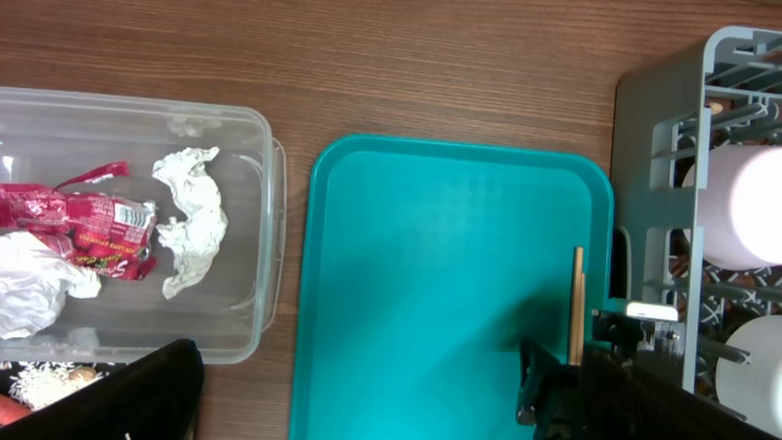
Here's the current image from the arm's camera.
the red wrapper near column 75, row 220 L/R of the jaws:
Left
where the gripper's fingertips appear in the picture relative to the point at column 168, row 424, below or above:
Above
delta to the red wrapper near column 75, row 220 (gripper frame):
Left by 27.9 cm / down by 7.9 cm / forward by 23.8 cm
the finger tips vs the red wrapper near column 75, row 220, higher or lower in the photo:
Lower
